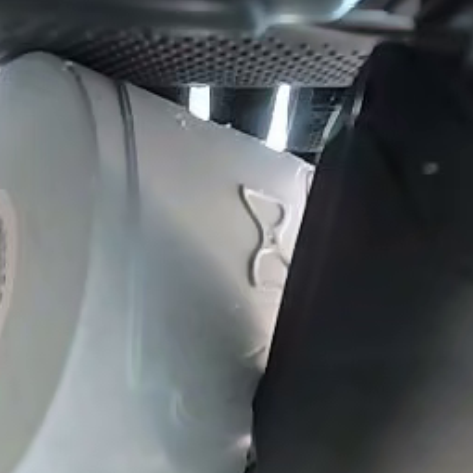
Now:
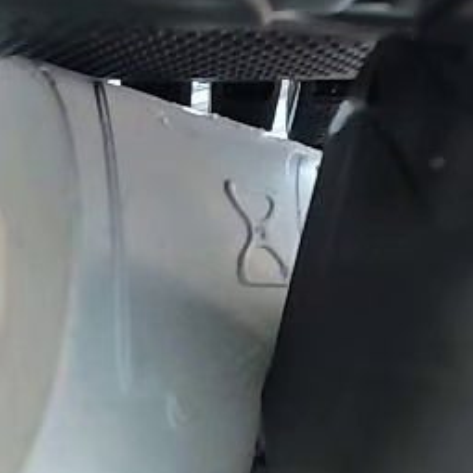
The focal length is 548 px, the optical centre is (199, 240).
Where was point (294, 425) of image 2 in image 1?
on the gripper
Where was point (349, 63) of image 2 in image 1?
on the gripper
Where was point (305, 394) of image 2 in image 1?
on the gripper
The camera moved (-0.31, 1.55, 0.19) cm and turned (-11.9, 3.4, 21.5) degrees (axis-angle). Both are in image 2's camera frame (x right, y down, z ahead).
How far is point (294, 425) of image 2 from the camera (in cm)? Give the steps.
In image 1: it moves with the camera, so can't triangulate
Depth ≈ 6.4 cm
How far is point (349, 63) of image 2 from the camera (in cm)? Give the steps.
In image 1: it moves with the camera, so can't triangulate
Depth ≈ 7.8 cm
